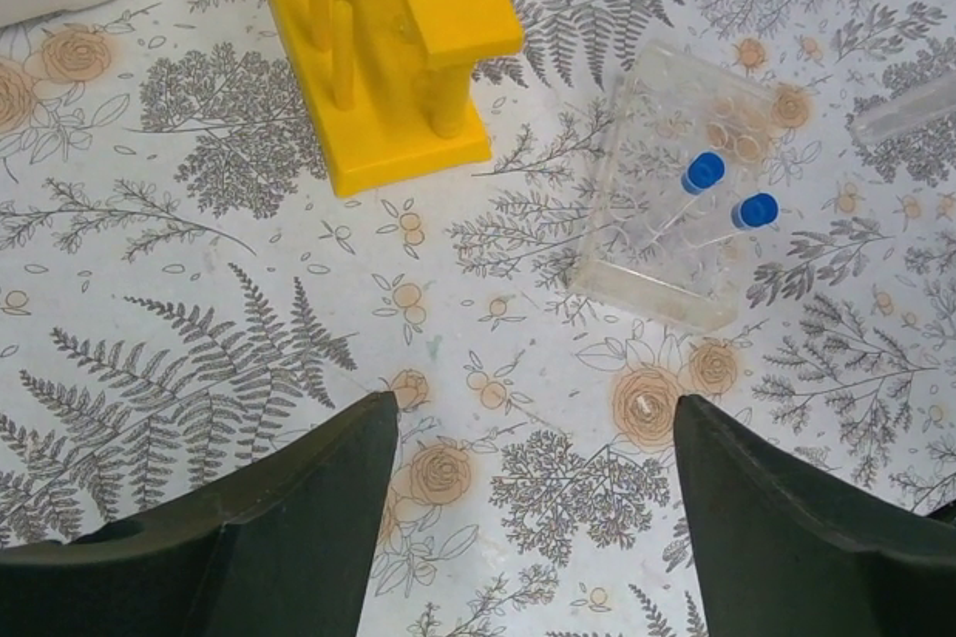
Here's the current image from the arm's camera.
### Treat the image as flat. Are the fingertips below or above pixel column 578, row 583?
Above

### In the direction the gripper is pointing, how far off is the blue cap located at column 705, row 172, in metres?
0.135 metres

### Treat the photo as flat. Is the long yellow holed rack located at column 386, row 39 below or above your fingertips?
Above

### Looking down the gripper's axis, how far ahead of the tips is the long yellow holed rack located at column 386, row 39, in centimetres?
23.3 centimetres

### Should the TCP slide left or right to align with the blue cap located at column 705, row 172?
Right

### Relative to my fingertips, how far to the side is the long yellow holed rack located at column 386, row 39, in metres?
0.076 metres to the left

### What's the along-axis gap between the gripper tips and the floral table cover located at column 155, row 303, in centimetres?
10.5 centimetres

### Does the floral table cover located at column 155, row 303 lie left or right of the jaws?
Left

